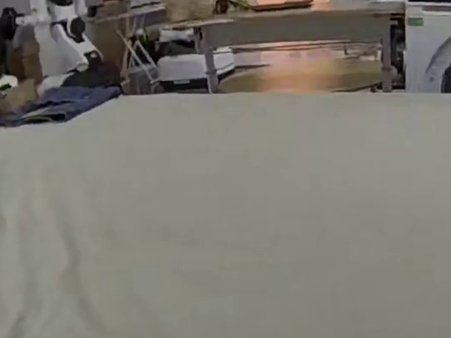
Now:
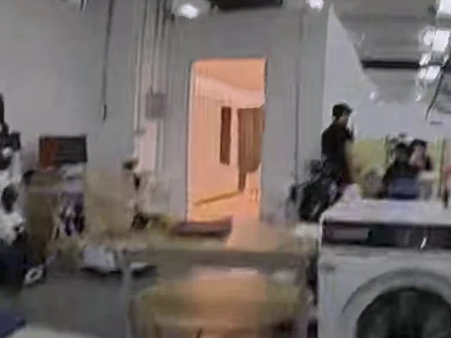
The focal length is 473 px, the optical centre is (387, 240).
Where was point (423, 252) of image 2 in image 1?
out of view
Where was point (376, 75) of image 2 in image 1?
out of view
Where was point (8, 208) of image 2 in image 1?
[78, 38]
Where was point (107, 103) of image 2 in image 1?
out of view
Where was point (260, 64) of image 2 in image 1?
out of view
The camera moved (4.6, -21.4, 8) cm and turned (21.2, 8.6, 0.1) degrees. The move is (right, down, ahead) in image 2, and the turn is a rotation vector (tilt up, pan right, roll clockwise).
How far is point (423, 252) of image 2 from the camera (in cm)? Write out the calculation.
In image 1: out of view, so can't triangulate
Depth by eye ≈ 141.0 cm
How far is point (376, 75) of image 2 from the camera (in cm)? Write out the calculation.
In image 1: out of view, so can't triangulate
Depth by eye ≈ 842.1 cm
